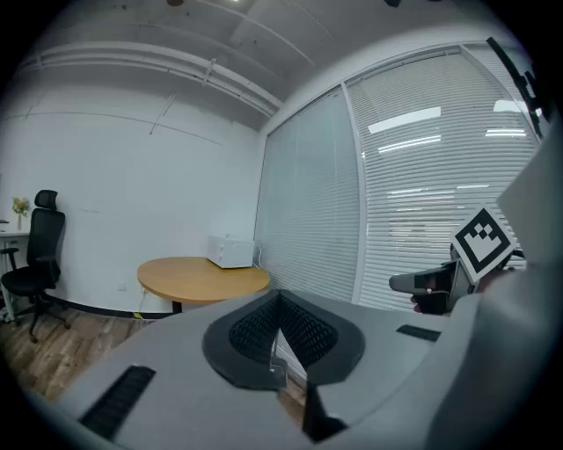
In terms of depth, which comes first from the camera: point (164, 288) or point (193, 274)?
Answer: Of point (164, 288) and point (193, 274), the shallower in depth is point (164, 288).
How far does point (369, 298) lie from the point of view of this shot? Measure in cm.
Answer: Relative to the camera, point (369, 298) sits at a depth of 51.7 cm.
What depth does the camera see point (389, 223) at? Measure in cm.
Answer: Measured from the camera, point (389, 223) is 50.4 cm away.
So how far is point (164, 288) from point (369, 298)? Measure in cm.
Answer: As the crow flies, point (164, 288) to point (369, 298) is 96.4 cm.
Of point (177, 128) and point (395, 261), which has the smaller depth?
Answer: Comparing point (177, 128) and point (395, 261), the smaller distance from the camera belongs to point (395, 261).
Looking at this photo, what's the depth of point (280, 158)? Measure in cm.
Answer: Point (280, 158) is at a depth of 120.2 cm.
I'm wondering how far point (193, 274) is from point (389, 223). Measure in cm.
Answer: The direct distance between point (389, 223) and point (193, 274) works out to 112.5 cm.
